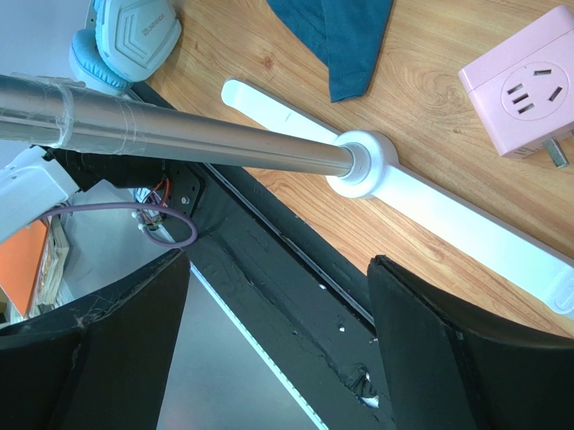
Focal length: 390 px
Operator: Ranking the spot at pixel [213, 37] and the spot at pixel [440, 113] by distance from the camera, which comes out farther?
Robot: The spot at pixel [213, 37].
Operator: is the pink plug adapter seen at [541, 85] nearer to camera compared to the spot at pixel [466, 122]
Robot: Yes.
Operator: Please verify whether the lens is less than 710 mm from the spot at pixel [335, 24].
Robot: Yes.
